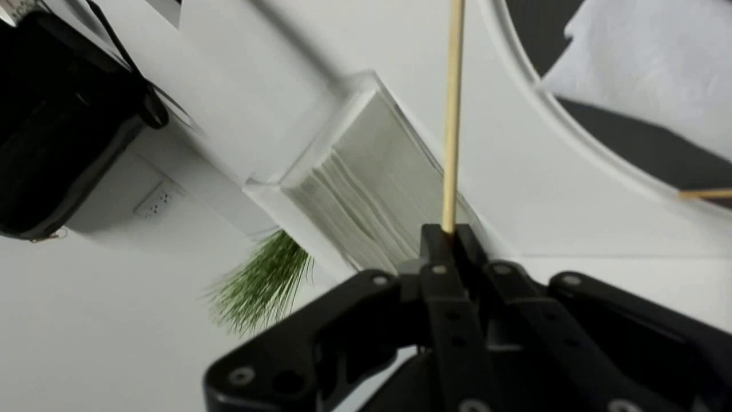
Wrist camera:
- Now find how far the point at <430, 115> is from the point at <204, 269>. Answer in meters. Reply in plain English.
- The straight-line distance between the point at <204, 269> and the point at <430, 115> is 0.958 m.
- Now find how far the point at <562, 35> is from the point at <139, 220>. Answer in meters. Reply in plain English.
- The straight-line distance between the point at <139, 220> and the point at <562, 35> is 1.202 m.
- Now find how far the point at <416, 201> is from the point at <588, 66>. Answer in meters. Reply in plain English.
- The straight-line distance between the point at <588, 66> and the point at <416, 201> is 0.279 m.
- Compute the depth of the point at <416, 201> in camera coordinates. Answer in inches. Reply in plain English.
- The camera sees the point at <416, 201> at a depth of 21.2 in.
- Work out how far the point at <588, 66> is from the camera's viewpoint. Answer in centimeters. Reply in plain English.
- From the viewpoint of this photo, the point at <588, 66> is 28.8 cm away.
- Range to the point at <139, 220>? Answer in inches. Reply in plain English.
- From the lens, the point at <139, 220> is about 46.8 in away.
